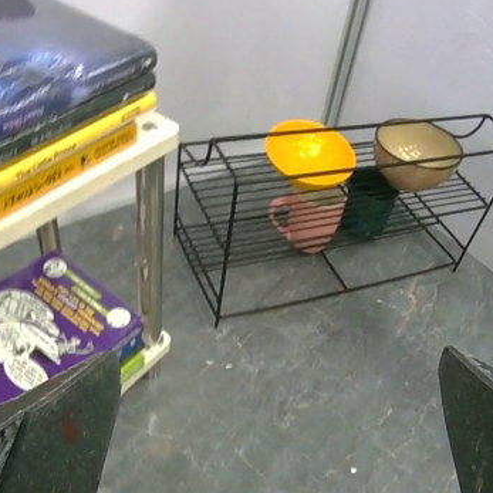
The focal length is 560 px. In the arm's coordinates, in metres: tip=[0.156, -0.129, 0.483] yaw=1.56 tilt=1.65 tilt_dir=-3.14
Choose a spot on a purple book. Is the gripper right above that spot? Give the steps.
Purple book: at (31, 326)
Going straight down, the gripper lands: below the picture
Offset right in the picture ≈ -0.193 m
Offset up in the picture ≈ 0.256 m
Picture right, in the arm's axes = (cos(yaw), sin(yaw)) = (cos(1.56), sin(1.56)) = (0.011, 1.000)
Picture up, in the arm's axes = (-sin(yaw), cos(yaw)) = (-1.000, 0.011)
Move = offset right · picture right + offset up · picture up = -0.193 · (0.011, 1.000) + 0.256 · (-1.000, 0.011) = (-0.258, -0.190) m
New position = tip + move = (0.156, -0.129) + (-0.258, -0.190) = (-0.102, -0.319) m
Length of the move = √((-0.258)² + (-0.190)²) = 0.320 m
Lined up (within 0.02 m)? 0.320 ≥ 0.02, so no
